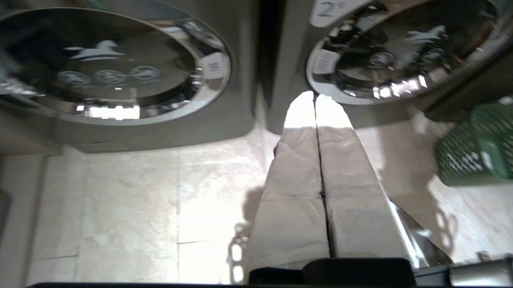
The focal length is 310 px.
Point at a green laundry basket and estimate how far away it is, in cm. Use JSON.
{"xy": [508, 140], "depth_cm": 122.4}
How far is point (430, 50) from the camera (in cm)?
81.2
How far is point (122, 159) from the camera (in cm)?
115.7
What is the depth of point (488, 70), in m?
0.996
